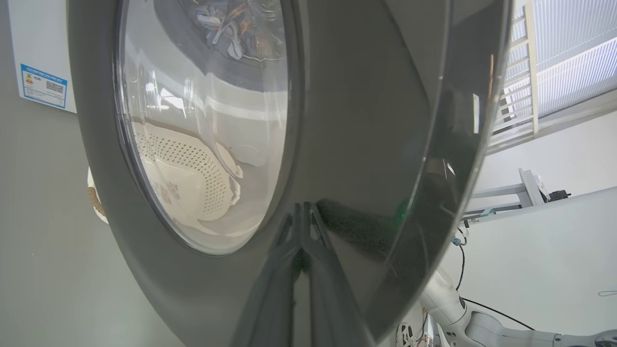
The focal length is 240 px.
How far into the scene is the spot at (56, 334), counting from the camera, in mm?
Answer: roughly 358 mm
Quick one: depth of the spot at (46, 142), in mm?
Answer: roughly 433 mm
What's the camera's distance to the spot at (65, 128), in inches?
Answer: roughly 18.2 in
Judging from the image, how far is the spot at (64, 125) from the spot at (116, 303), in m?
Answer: roughly 0.380 m
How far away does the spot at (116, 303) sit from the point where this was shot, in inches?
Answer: roughly 17.1 in
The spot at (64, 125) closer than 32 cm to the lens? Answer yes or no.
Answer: no
